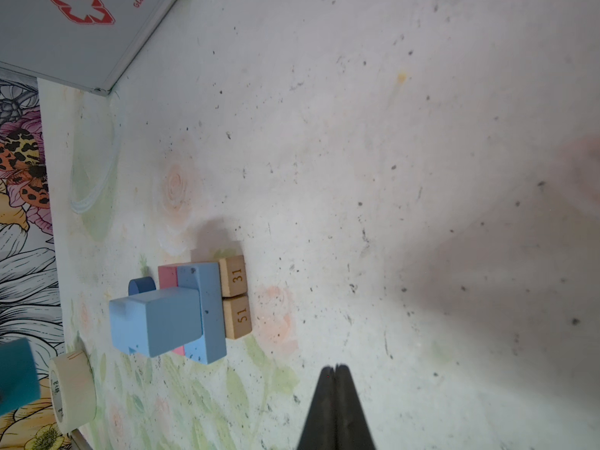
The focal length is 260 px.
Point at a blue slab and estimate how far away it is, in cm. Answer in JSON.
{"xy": [197, 275], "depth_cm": 16.4}
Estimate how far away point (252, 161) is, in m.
0.172
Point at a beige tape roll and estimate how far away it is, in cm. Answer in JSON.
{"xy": [72, 381], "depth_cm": 41.1}
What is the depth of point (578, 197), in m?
0.084
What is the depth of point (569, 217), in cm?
8.5
